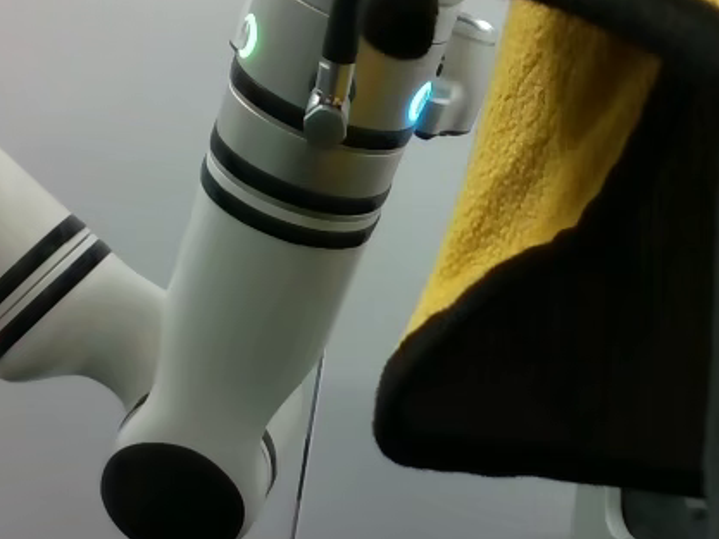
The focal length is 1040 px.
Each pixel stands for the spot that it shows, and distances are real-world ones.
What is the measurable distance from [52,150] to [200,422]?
0.38 metres

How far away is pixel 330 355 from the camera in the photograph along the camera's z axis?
0.75 m

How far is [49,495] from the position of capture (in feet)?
2.34

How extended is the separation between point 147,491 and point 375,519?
40.7 centimetres

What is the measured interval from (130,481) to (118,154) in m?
0.37

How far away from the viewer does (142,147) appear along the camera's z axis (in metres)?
0.72

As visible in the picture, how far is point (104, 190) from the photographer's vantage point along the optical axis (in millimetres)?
716

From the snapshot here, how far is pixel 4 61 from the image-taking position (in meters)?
0.70

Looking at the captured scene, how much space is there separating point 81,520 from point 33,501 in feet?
0.11

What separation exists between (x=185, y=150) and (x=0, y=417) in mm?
214

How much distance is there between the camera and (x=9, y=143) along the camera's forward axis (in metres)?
0.70

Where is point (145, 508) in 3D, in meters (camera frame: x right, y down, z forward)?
(-0.078, 0.088, 0.387)

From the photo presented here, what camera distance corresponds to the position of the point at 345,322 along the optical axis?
2.474ft

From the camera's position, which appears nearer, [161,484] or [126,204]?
[161,484]

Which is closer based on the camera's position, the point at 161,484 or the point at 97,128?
the point at 161,484

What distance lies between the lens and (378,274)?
75.6cm

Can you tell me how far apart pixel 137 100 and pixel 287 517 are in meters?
0.31

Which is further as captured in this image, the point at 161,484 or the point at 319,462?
the point at 319,462

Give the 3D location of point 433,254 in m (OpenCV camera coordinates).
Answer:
(0.054, -0.011, 0.765)

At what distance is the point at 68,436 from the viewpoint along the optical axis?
0.72 m

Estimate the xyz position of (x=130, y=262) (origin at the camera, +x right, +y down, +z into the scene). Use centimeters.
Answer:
(-15.5, -0.4, 72.2)
